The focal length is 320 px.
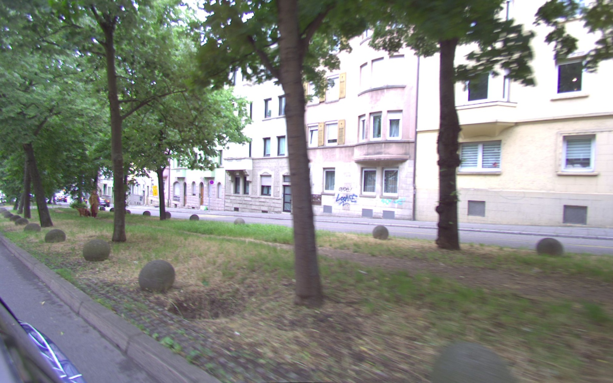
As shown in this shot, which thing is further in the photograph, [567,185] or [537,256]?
[567,185]

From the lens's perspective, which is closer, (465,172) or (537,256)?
(537,256)

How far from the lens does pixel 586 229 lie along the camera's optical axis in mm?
12910

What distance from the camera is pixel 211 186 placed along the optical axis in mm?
32970

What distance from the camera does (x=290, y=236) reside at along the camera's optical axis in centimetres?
919

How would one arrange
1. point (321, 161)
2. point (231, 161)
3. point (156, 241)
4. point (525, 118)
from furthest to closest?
point (231, 161)
point (321, 161)
point (525, 118)
point (156, 241)

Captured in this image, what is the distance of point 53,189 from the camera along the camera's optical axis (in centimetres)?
2039

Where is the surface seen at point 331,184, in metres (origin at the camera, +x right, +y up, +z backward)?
(2.19, 0.41, -23.12)

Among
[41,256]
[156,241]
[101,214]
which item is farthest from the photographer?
[101,214]

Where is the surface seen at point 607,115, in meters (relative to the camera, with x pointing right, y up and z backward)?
(12.41, 2.97, -12.94)

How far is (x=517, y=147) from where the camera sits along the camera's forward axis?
1498cm

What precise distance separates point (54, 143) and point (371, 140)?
17921 millimetres

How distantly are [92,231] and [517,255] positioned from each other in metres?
13.0

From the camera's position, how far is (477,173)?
16052 millimetres

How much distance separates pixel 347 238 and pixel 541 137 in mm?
11669

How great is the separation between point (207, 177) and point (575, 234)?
28928 millimetres

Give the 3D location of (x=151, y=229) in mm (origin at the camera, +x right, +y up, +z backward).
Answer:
(-5769, -1444, -12238)

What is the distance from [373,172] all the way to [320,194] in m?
4.21

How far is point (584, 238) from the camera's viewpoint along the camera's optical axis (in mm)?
11343

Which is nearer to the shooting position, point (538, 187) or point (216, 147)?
point (216, 147)

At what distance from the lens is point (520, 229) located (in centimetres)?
1365

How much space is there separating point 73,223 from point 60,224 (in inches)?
19.2

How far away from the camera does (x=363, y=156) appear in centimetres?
1976
